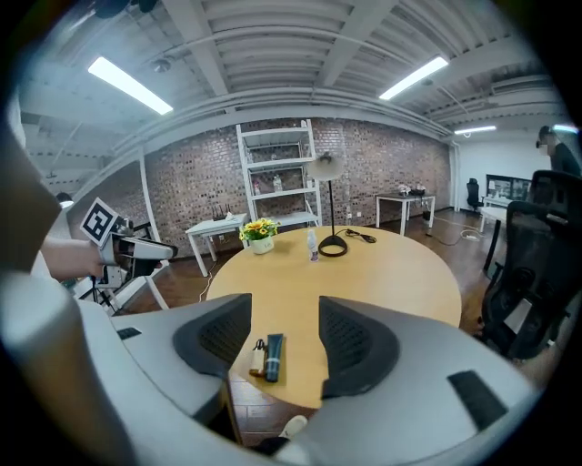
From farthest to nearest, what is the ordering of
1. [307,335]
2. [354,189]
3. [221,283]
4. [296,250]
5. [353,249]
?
[354,189] > [296,250] > [353,249] > [221,283] > [307,335]

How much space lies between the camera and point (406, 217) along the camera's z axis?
2.851 m

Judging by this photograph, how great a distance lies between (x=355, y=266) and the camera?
49.8cm

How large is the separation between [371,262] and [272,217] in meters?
1.988

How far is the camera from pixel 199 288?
162.7cm

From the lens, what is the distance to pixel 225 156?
2.171 meters

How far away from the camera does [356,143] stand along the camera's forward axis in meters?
2.364

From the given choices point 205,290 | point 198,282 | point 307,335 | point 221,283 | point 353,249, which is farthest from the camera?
point 198,282

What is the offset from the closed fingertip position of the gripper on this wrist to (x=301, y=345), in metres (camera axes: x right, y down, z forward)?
(0.037, 0.204, 0.140)

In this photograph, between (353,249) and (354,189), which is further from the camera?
(354,189)

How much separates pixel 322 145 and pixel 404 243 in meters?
2.401

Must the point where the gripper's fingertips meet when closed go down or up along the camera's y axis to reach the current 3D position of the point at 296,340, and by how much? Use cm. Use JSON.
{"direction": "down", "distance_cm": 20.2}

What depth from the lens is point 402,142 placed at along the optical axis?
2.434m

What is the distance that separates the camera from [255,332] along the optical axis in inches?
11.40

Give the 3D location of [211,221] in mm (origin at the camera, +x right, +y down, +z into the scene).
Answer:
(-1252, -109, 2078)

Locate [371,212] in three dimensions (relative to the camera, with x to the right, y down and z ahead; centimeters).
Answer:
(185.3, -35.1, 276.4)

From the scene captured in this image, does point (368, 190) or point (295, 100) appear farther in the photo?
point (368, 190)

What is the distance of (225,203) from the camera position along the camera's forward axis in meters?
2.372

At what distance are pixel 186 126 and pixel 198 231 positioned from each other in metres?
2.071

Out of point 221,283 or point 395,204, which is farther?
point 395,204

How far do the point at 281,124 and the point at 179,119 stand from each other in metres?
1.746

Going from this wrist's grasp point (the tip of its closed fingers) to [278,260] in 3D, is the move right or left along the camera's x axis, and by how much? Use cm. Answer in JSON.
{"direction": "left", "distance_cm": 3.7}

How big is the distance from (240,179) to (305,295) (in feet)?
7.772

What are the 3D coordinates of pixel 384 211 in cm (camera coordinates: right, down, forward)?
(224.9, -39.1, 281.6)

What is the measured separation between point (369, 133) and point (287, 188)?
2.186 metres

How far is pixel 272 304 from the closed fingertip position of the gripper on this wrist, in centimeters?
32.8

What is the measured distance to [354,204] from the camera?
105.22 inches
